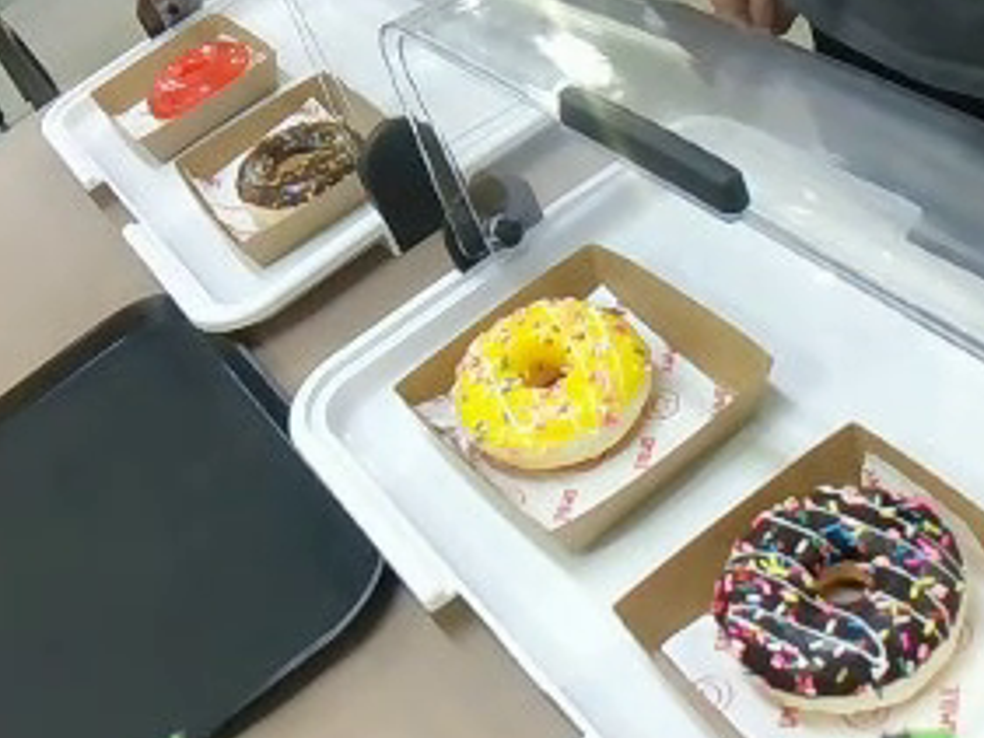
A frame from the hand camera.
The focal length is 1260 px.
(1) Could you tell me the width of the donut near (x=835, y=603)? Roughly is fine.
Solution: 9 cm
